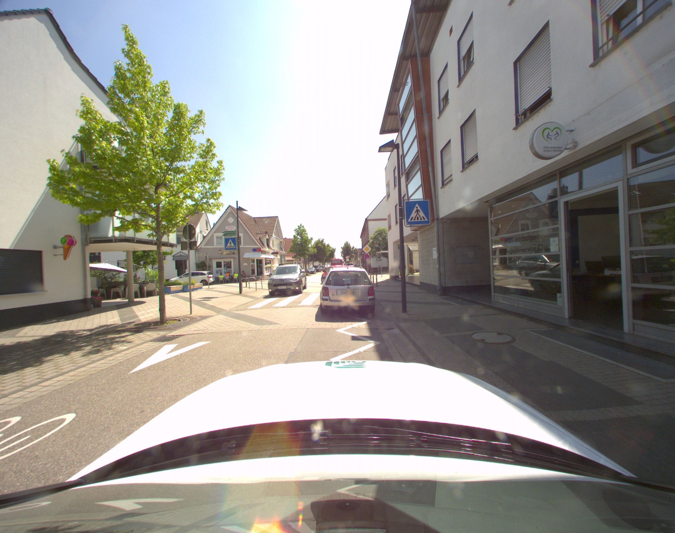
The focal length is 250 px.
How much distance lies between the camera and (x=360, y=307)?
283 inches

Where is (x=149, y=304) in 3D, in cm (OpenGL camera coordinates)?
(-912, -184, -1195)

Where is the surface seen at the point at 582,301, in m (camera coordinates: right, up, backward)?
(6.39, -0.96, -6.72)

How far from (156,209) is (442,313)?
9012mm

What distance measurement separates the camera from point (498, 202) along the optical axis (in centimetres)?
800

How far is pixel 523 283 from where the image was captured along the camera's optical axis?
706 cm

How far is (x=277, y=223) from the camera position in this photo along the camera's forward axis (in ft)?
130

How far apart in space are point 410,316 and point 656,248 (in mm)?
4809

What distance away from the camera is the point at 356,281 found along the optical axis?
24.7 feet

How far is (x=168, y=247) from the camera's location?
13165 mm

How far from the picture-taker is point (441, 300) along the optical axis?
9.13 meters

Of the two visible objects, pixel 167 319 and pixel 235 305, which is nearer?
pixel 167 319

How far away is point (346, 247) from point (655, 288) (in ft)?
138

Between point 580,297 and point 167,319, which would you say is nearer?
point 580,297

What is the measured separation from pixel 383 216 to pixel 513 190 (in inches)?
1528

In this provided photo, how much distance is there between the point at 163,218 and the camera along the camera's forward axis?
8.37 metres

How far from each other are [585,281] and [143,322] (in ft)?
43.3

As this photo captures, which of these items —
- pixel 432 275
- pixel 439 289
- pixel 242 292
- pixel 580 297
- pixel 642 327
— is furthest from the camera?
pixel 242 292

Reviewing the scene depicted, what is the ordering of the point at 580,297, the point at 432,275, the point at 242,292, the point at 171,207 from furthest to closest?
the point at 242,292 → the point at 432,275 → the point at 171,207 → the point at 580,297

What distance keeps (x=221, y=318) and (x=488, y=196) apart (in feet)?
28.8

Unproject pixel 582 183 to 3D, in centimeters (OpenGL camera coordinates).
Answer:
(601, 201, -632)

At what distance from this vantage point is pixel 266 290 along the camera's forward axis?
17.0 metres

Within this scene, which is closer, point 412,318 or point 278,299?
point 412,318
